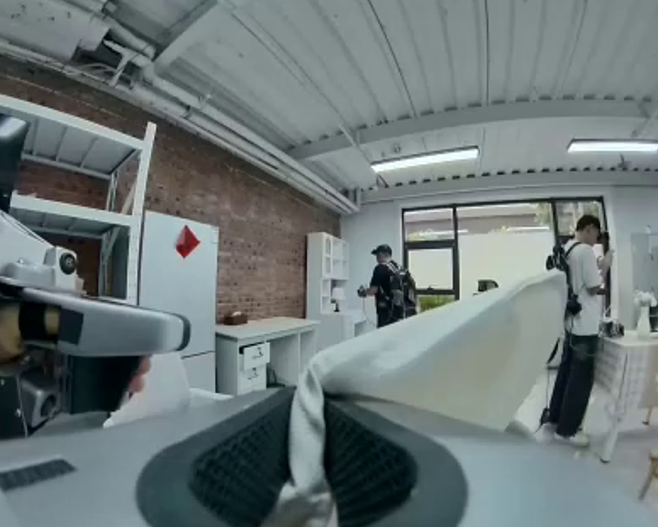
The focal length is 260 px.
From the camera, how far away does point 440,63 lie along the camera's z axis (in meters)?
1.620

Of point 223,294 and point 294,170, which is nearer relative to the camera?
point 223,294

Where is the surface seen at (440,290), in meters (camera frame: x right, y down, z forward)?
(1.812, 0.436, 3.997)

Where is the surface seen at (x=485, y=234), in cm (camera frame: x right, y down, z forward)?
(251.7, -47.0, 377.7)

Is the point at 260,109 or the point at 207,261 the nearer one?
the point at 207,261

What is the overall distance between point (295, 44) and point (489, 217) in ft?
12.123

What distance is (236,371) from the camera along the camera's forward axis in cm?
177.6

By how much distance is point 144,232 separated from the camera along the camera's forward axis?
111.7 centimetres

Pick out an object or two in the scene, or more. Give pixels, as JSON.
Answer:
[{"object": "cloth", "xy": [463, 346]}]

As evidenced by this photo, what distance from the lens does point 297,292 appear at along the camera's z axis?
3425mm

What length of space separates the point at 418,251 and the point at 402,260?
331mm

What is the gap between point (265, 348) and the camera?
2.009 m

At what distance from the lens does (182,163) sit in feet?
6.182

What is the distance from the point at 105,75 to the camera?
110.0cm

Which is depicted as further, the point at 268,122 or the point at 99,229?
the point at 268,122

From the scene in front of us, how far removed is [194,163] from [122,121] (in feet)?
2.266

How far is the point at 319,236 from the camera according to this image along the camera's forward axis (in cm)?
349.9

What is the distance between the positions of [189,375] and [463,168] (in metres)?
3.991
